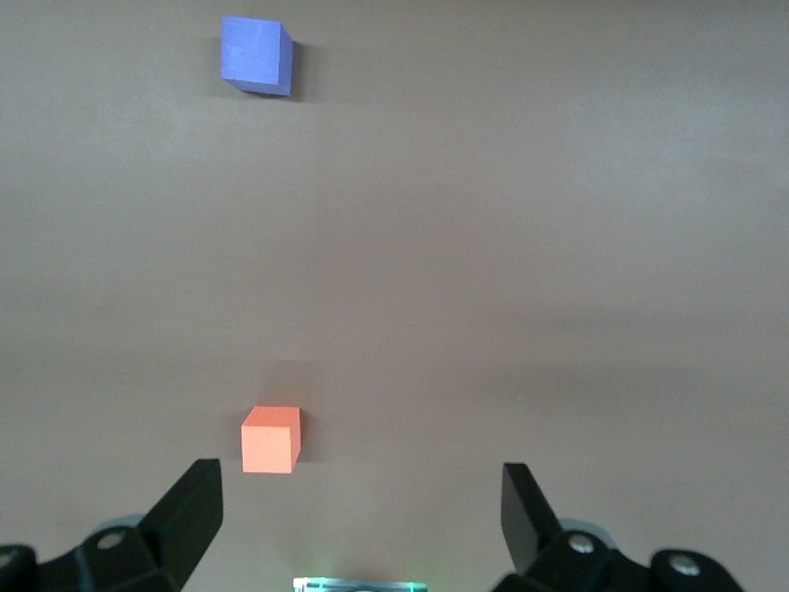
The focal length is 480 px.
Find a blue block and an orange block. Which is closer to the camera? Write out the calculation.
Blue block: at (255, 46), depth ≈ 47.7 cm
Orange block: at (269, 428), depth ≈ 58.0 cm
Compare the depths: 47.7 < 58.0
Closer: blue block
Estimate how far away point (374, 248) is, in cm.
59.1
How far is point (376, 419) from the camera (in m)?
0.641
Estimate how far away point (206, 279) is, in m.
0.596
